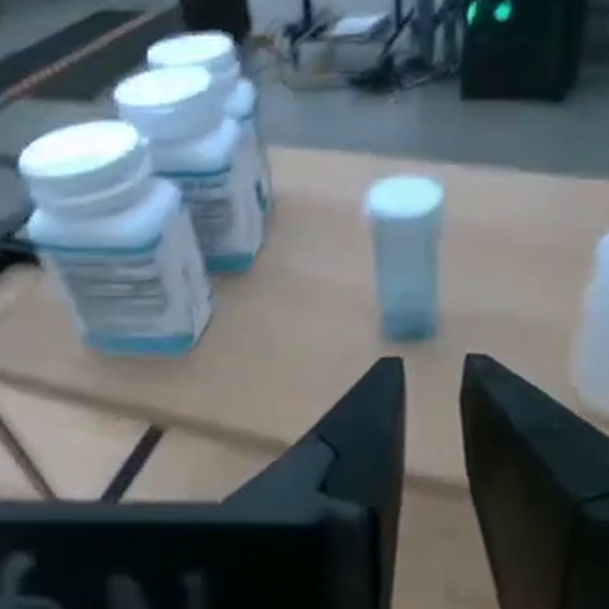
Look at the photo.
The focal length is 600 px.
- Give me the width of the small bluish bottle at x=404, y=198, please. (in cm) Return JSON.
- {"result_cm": 2.2}
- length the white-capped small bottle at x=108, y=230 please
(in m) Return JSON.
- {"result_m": 0.096}
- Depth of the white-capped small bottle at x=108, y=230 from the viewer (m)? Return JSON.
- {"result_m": 0.205}
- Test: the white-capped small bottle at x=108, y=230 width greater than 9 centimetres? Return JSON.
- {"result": false}
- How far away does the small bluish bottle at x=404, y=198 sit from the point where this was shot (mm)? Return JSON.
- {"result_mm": 216}
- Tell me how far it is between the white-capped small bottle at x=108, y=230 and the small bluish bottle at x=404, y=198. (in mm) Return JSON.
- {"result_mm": 103}
